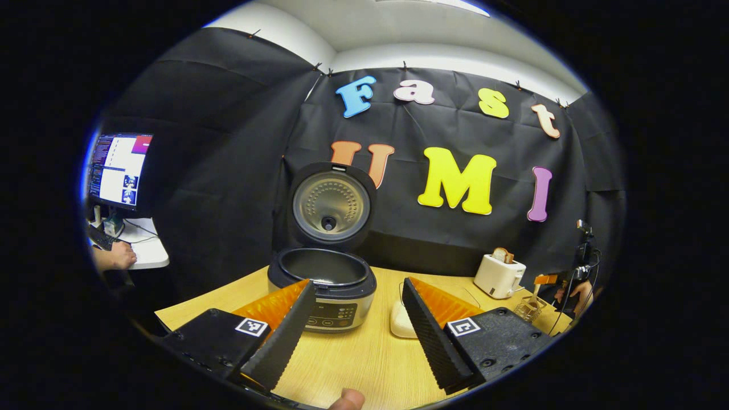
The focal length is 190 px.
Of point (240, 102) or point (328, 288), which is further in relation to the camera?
point (240, 102)

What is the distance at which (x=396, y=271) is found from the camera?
0.72 metres

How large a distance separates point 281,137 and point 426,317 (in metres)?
1.03

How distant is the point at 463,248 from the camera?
2.192ft

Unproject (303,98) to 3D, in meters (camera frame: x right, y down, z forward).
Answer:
(-0.371, -0.750, 0.877)

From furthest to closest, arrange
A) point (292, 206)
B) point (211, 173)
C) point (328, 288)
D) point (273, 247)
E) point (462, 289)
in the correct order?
point (273, 247)
point (211, 173)
point (462, 289)
point (292, 206)
point (328, 288)

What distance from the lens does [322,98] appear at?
89.0 cm

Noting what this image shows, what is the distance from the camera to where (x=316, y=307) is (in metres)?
0.23

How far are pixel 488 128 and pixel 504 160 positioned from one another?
0.601ft

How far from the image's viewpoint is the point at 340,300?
24.3 cm

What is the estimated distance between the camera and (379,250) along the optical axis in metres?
0.77

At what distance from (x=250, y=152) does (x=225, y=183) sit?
0.704ft

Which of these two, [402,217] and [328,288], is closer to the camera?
[328,288]

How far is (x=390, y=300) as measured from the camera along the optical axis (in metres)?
0.46

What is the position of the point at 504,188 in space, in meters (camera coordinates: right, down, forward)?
(0.593, -0.088, 0.589)

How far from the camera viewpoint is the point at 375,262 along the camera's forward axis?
0.78 metres

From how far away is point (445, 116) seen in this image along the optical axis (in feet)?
2.24

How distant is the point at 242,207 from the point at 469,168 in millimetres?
1049

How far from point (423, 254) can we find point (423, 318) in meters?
0.69

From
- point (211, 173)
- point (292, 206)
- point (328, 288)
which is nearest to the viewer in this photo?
point (328, 288)

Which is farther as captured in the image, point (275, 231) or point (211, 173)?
point (275, 231)

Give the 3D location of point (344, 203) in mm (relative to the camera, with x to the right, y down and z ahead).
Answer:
(-48, -9, 441)

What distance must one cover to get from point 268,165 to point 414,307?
0.94 meters
